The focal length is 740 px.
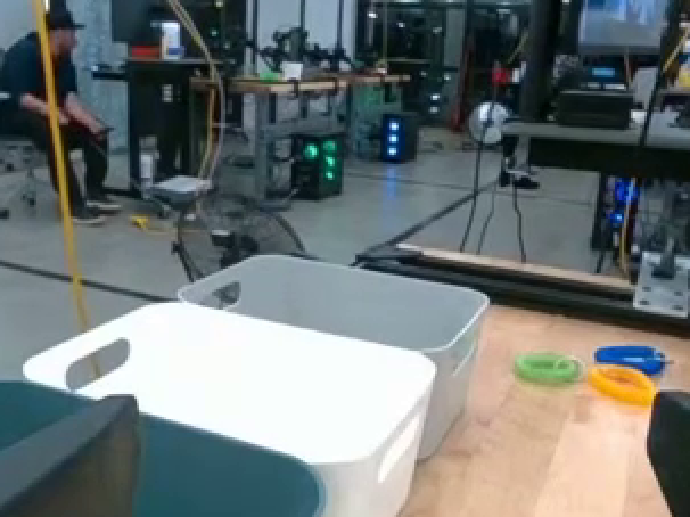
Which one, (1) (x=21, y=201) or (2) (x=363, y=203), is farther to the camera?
(2) (x=363, y=203)

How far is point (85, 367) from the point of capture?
16.54 inches

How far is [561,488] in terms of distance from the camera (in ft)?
1.44

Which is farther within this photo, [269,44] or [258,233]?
[269,44]

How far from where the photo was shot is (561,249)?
11.185 feet

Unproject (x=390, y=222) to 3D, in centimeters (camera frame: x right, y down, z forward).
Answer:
(28.0, -22.5, 465.6)

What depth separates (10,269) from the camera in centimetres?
339.7

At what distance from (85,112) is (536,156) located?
3.66 meters

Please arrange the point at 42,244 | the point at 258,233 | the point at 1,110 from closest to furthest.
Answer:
the point at 258,233 → the point at 42,244 → the point at 1,110

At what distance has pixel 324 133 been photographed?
5.38 m

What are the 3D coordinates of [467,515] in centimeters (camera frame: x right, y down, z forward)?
(6.8, 14.3, 40.7)

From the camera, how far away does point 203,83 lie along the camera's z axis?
4.64 meters

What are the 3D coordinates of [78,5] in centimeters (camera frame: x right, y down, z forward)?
(-163.3, -154.5, 451.3)

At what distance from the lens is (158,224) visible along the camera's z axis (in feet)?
14.38

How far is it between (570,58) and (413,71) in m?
4.47

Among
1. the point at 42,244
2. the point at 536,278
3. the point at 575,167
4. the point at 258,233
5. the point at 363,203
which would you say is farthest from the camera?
the point at 363,203

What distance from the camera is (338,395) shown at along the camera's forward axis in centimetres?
44.2

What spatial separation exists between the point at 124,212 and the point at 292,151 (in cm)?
134.3

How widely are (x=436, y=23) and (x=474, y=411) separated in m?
5.22

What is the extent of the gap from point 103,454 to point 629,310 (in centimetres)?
69.9

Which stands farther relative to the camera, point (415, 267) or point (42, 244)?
point (42, 244)

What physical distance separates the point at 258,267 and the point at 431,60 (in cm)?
513.2

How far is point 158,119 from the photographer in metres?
4.66
